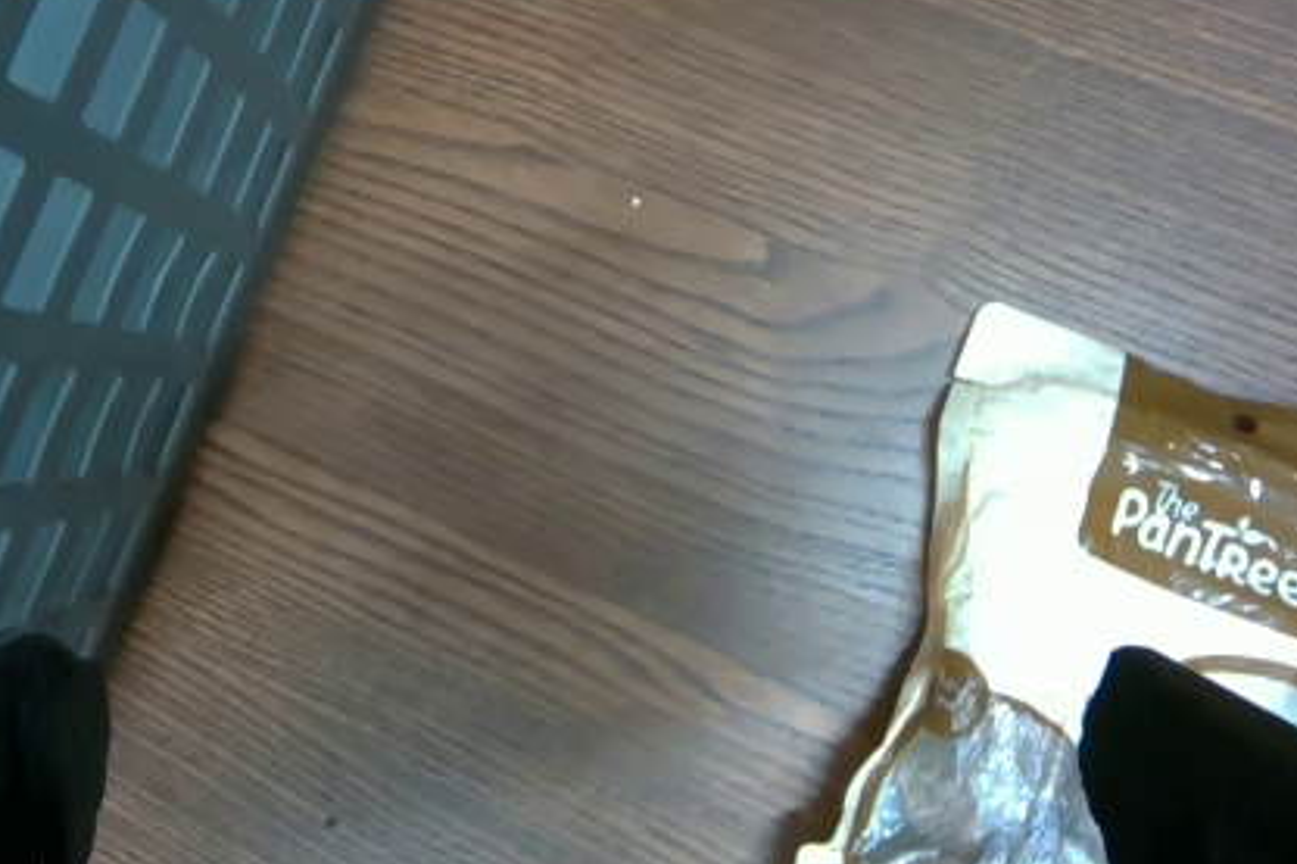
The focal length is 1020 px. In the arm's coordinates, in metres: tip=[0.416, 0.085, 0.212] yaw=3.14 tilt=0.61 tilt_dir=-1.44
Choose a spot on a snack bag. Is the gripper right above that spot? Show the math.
Snack bag: pixel (1183, 522)
Going straight down, the gripper lands at: (635, 555)
Gap right in the picture: about 0.150 m
Gap up in the picture: about 0.012 m
Picture right, in the arm's axes = (cos(yaw), sin(yaw)) = (cos(3.14), sin(3.14)) = (-1.000, 0.002)
Picture up, in the arm's axes = (-sin(yaw), cos(yaw)) = (-0.002, -1.000)
Move = gap right * picture right + gap up * picture up = 0.150 * (-1.000, 0.002) + 0.012 * (-0.002, -1.000) = (-0.150, -0.012) m
Goal = tip + move = (0.416, 0.085) + (-0.150, -0.012) = (0.266, 0.073) m
Distance to move = sqrt((-0.150)^2 + (-0.012)^2) = 0.150 m
Lined up (within 0.02 m)? 0.150 >= 0.02, so no
